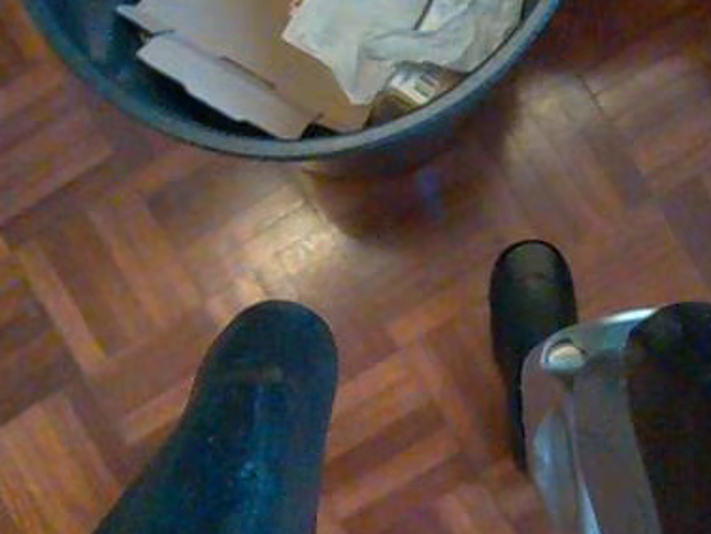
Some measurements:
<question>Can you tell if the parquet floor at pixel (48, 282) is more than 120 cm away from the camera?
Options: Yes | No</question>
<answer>No</answer>
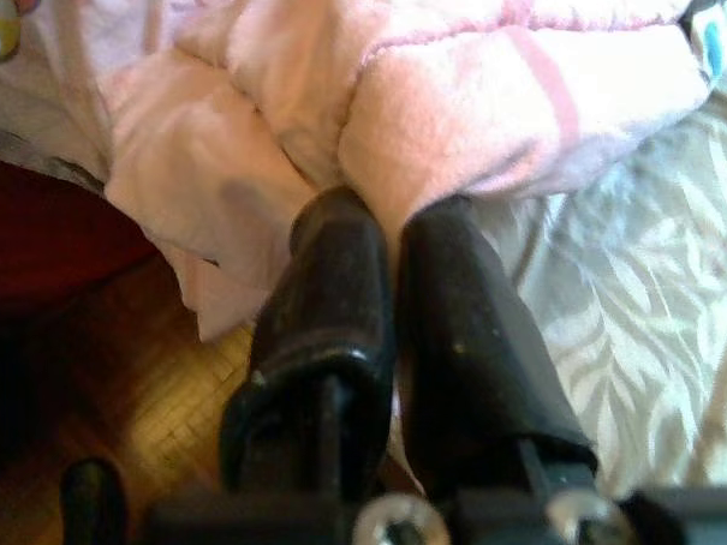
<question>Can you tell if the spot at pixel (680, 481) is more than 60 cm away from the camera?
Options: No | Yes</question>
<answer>No</answer>
